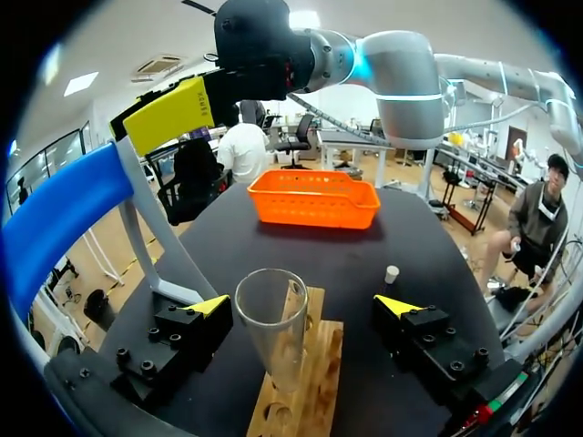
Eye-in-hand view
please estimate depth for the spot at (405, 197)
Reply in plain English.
From the lens, the spot at (405, 197) is about 57.9 cm away.
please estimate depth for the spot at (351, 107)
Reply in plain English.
From the lens, the spot at (351, 107) is about 415.8 cm away.
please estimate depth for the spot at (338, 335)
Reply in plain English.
From the lens, the spot at (338, 335) is about 17.0 cm away.
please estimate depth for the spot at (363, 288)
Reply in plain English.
From the lens, the spot at (363, 288) is about 29.6 cm away.
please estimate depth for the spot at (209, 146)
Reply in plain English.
From the lens, the spot at (209, 146) is about 100.2 cm away.
